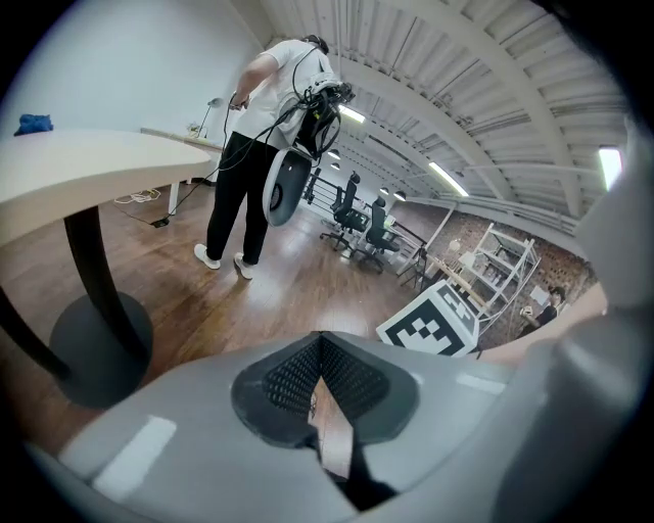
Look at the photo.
Operator: Which of the standing person near (237,179) or the marker cube near (439,318) is the shorter distance from the camera?
Robot: Should be the marker cube.
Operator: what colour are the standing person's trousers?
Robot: black
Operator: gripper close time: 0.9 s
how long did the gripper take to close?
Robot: 0.9 s
Operator: From the viewpoint of this shot, is the surface at (380,167) under 7 metres away?
Robot: yes
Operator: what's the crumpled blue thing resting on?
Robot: It's on the white table top.
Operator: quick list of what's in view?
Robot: A standing person with cables and gear, a round-based table, office chairs, a white shelf or ladder, a black-and-white marker cube and the gripper.
Operator: From this vantage point, how far off is the surface at (404,128) in m?
Robot: It's roughly 2.30 metres from the lens.
